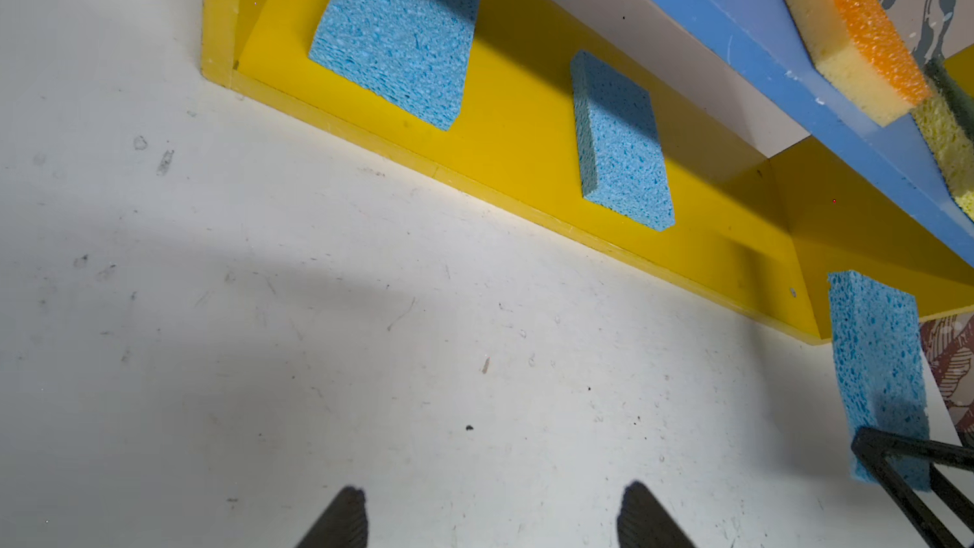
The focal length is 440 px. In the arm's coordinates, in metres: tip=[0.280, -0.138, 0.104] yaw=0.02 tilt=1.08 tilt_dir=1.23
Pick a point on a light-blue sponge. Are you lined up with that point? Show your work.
Light-blue sponge: at (876, 338)
Going straight down, the gripper lands at: (355, 504)
Error right in the picture ≈ 0.282 m
Error up in the picture ≈ 0.083 m
Picture right, in the arm's axes = (cos(yaw), sin(yaw)) = (cos(0.02), sin(0.02)) = (1.000, 0.020)
Picture up, in the arm's axes = (-sin(yaw), cos(yaw)) = (-0.020, 1.000)
Move = error right * picture right + error up * picture up = 0.282 * (1.000, 0.020) + 0.083 * (-0.020, 1.000) = (0.280, 0.089) m
Goal = tip + move = (0.280, -0.138) + (0.280, 0.089) = (0.560, -0.049) m
Length of the move = sqrt(0.280^2 + 0.089^2) = 0.294 m
Lined up (within 0.02 m)? 0.294 >= 0.02, so no
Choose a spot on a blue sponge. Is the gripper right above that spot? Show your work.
Blue sponge: at (396, 28)
Going straight down, the gripper lands at: (355, 504)
Error right in the picture ≈ -0.019 m, after correcting for the viewing angle (in raw pixels, the point is right of the landing spot)
Error up in the picture ≈ 0.204 m
Picture right, in the arm's axes = (cos(yaw), sin(yaw)) = (cos(0.02), sin(0.02)) = (1.000, 0.020)
Picture up, in the arm's axes = (-sin(yaw), cos(yaw)) = (-0.020, 1.000)
Move = error right * picture right + error up * picture up = -0.019 * (1.000, 0.020) + 0.204 * (-0.020, 1.000) = (-0.023, 0.204) m
Goal = tip + move = (0.280, -0.138) + (-0.023, 0.204) = (0.257, 0.066) m
Length of the move = sqrt((-0.023)^2 + 0.204^2) = 0.205 m
Lined up (within 0.02 m)? 0.205 >= 0.02, so no
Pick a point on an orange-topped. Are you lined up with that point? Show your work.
Orange-topped: at (854, 44)
Going straight down, the gripper lands at: (355, 504)
Error right in the picture ≈ 0.132 m
Error up in the picture ≈ 0.154 m
Picture right, in the arm's axes = (cos(yaw), sin(yaw)) = (cos(0.02), sin(0.02)) = (1.000, 0.020)
Picture up, in the arm's axes = (-sin(yaw), cos(yaw)) = (-0.020, 1.000)
Move = error right * picture right + error up * picture up = 0.132 * (1.000, 0.020) + 0.154 * (-0.020, 1.000) = (0.129, 0.157) m
Goal = tip + move = (0.280, -0.138) + (0.129, 0.157) = (0.409, 0.019) m
Length of the move = sqrt(0.129^2 + 0.157^2) = 0.203 m
Lined up (within 0.02 m)? 0.203 >= 0.02, so no
